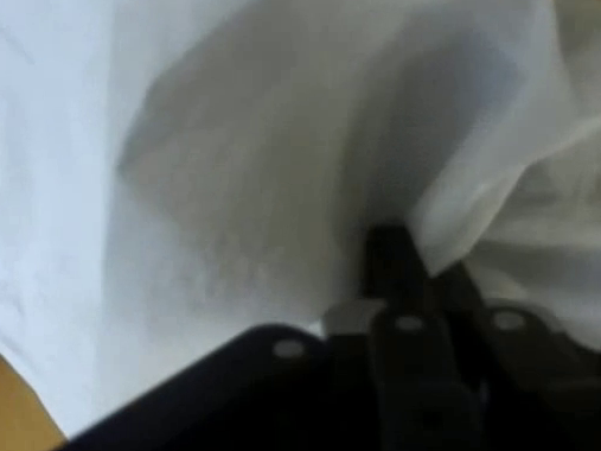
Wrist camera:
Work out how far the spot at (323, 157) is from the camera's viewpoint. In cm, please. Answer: 16.4
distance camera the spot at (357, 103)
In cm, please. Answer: 16.2
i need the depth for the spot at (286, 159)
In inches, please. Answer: 6.4
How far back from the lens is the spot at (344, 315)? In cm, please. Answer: 14.3
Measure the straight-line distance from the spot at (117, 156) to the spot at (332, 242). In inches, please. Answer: 1.7
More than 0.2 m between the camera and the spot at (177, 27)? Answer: No
